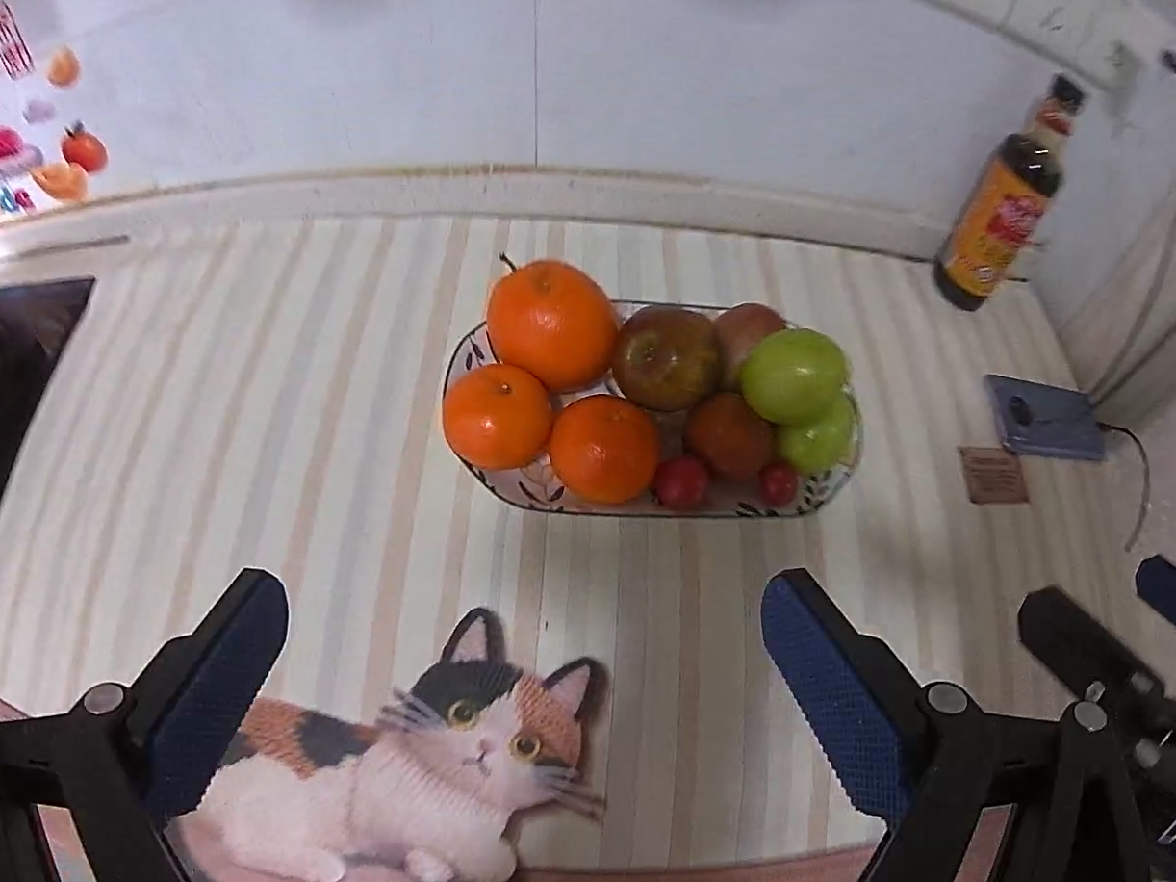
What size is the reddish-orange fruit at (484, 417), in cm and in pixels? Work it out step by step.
True size ~ 6.1 cm
Edge pixels: (443, 420), (552, 413)
Size in the image = sqrt((552 - 443)**2 + (420 - 413)**2) = 109 px
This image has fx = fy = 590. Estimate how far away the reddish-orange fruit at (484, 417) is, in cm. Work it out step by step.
Distance = focal length * true size / size in the image = 590 * 6.1 / 109 = 33.0 cm
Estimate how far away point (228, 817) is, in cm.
25.5
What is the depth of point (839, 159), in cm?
41.9
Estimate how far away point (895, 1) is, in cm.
28.4
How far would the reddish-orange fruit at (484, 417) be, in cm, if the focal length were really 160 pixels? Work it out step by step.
Distance = focal length * true size / size in the image = 160 * 6.1 / 109 = 9.0 cm
